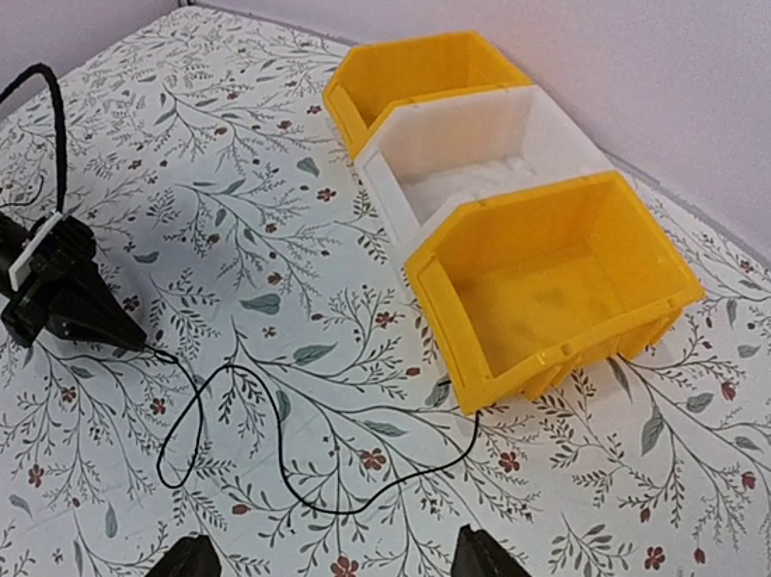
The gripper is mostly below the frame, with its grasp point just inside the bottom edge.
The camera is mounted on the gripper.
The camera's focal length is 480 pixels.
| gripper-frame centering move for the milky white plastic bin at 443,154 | right: 107 mm / up: 44 mm |
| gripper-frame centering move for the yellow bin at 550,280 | right: 178 mm / down: 38 mm |
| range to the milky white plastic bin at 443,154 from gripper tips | 385 mm |
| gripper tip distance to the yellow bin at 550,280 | 321 mm |
